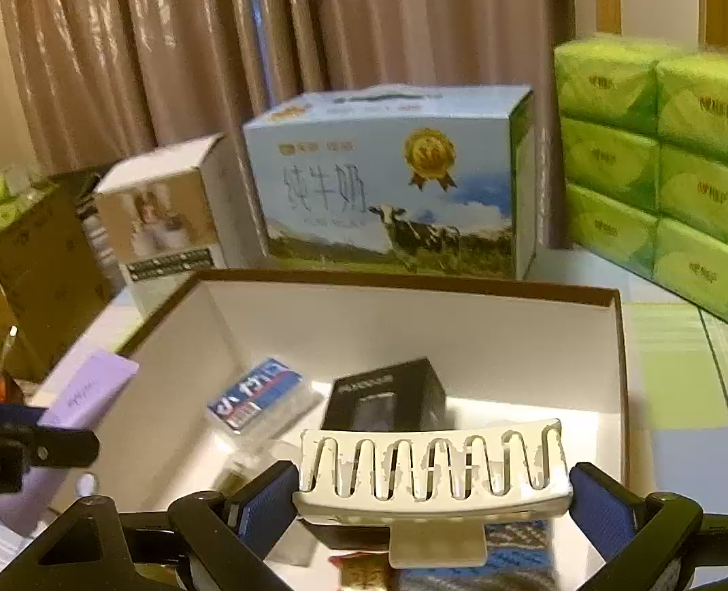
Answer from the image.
I need to know which is nearer the camera, pixel 2,298 or pixel 688,124.
(1) pixel 688,124
(2) pixel 2,298
(1) pixel 688,124
Say the depth of pixel 50,579.
(1) 0.095 m
(2) 0.055 m
(3) 0.032 m
(4) 0.018 m
(2) 0.055 m
Give the depth of pixel 283,75 relative to the camera.
(1) 0.536 m
(2) 0.284 m
(3) 1.012 m
(4) 1.911 m
(3) 1.012 m
Please compute the straight-line distance between pixel 283,75 and pixel 688,124.
(1) 0.870 m
(2) 0.433 m
(3) 0.216 m
(1) 0.870 m
How far does the camera sit from pixel 358,313?
(1) 0.723 m
(2) 0.372 m
(3) 2.735 m
(4) 1.406 m
(2) 0.372 m
i need the depth for pixel 526,90
(1) 0.416 m
(2) 0.278 m
(1) 0.416 m
What's the camera depth reading for pixel 449,249?
(1) 0.202 m
(2) 0.448 m
(3) 0.667 m
(4) 0.301 m
(2) 0.448 m
Any idea how far pixel 2,298 is from pixel 449,249?
(1) 1.333 m
(2) 0.941 m
(2) 0.941 m
